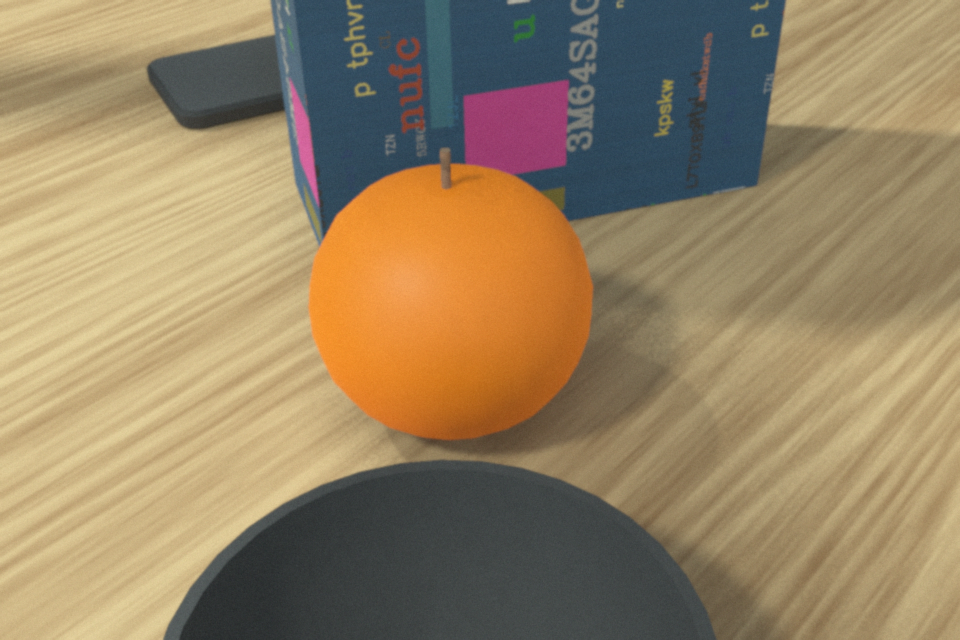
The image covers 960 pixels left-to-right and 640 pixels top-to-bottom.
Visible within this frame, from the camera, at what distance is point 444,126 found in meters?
0.346

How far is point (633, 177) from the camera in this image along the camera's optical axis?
381 mm

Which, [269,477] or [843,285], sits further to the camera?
[843,285]

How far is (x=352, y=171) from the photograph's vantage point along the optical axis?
13.58 inches

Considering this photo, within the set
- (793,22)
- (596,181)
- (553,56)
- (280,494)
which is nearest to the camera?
(280,494)

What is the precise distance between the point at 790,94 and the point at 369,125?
0.217 meters

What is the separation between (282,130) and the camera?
44.7 centimetres

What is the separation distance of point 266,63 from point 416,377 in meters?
0.275

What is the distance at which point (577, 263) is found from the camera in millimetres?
270

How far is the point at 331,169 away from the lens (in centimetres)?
34.2

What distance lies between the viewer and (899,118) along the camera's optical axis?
1.464 feet

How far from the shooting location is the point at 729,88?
0.372 metres

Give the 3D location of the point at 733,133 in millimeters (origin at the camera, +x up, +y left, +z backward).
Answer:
(67, -91, -384)

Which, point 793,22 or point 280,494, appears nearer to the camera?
point 280,494

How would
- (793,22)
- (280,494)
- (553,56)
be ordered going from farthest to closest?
(793,22), (553,56), (280,494)

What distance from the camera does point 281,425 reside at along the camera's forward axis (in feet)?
0.983

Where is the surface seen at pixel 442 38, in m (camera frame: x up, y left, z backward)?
(0.087, 0.012, -0.329)

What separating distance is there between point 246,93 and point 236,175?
5.8 centimetres

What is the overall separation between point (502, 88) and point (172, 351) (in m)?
0.133

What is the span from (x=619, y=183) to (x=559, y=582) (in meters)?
0.186

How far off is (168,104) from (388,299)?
0.825 feet

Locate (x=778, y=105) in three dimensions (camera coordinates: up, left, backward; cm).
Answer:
(9.2, -12.8, -45.8)
